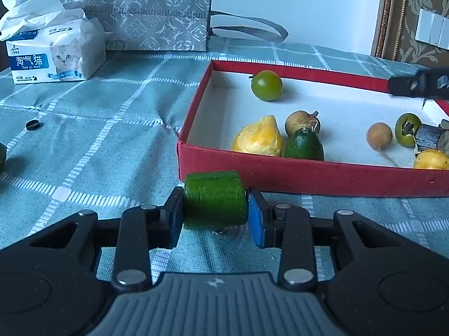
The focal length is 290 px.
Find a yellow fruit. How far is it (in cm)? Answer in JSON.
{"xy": [259, 136], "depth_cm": 21.2}
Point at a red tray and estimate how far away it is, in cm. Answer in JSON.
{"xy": [333, 176], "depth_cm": 18.3}
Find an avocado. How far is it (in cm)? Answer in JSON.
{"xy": [304, 144], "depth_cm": 19.3}
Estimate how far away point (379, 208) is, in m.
0.186
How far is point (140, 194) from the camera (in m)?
0.188
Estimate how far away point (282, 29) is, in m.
0.565
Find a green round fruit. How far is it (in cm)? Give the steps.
Location: (267, 85)
Endpoints: (251, 85), (282, 85)
Span in the image = 282 - 251 = 31 px
Real span ≈ 3.6 cm
Distance = focal length * real span / span in the image = 290 * 3.6 / 31 = 33.7 cm
